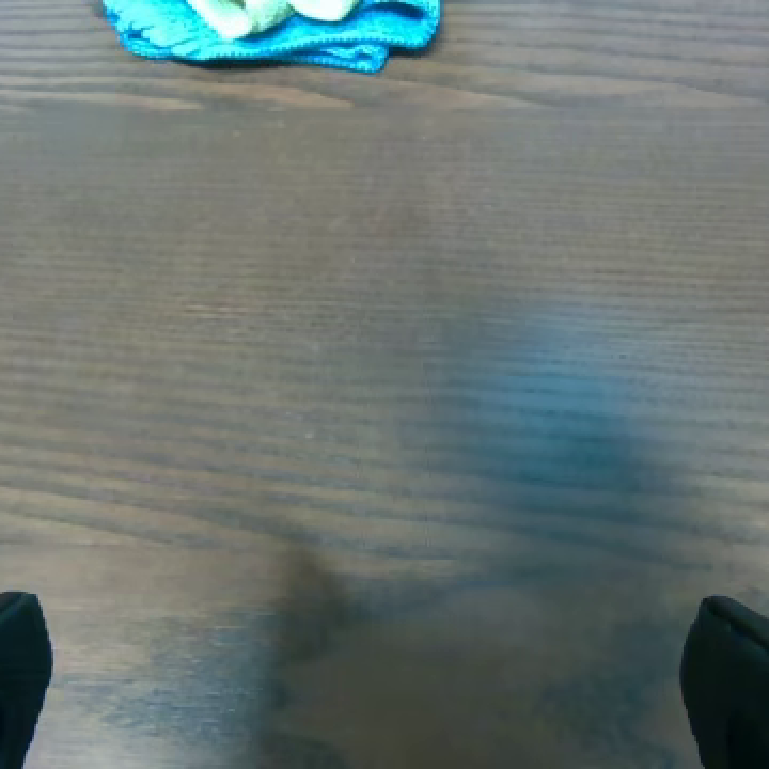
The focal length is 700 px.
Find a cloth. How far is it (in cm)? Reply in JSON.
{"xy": [319, 41], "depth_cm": 27.4}
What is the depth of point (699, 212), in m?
0.237
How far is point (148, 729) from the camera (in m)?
0.167
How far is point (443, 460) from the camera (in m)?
0.198
